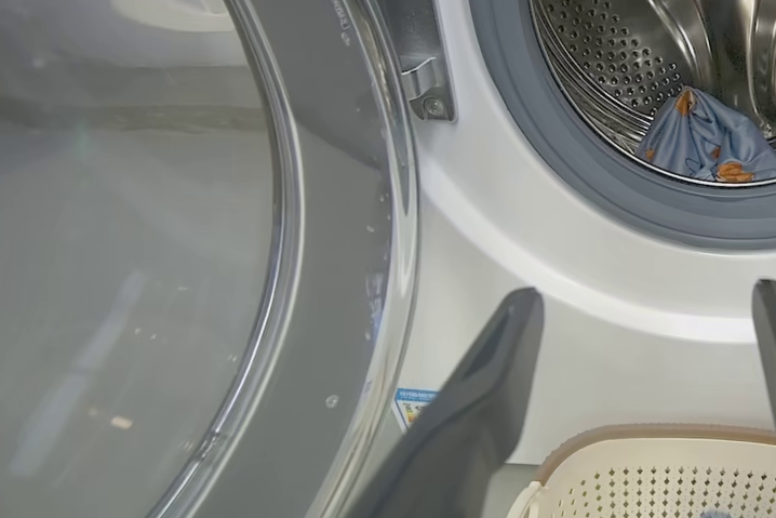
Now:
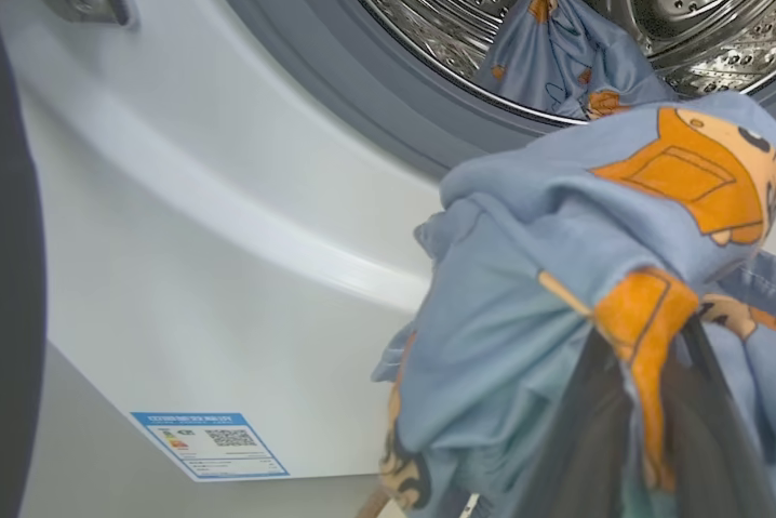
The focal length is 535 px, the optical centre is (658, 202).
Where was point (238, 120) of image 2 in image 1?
[499, 177]
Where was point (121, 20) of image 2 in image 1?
[450, 118]
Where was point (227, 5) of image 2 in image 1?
[506, 107]
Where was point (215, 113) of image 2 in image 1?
[487, 172]
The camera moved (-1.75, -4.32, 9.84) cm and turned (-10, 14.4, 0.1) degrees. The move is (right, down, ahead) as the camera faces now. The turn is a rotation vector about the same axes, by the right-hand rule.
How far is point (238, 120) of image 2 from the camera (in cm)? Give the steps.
Match in image 1: (499, 177)
Lens distortion: too large to triangulate
Depth ≈ 22.8 cm
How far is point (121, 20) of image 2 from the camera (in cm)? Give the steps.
Match in image 1: (450, 118)
Lens distortion: too large to triangulate
Depth ≈ 18.7 cm
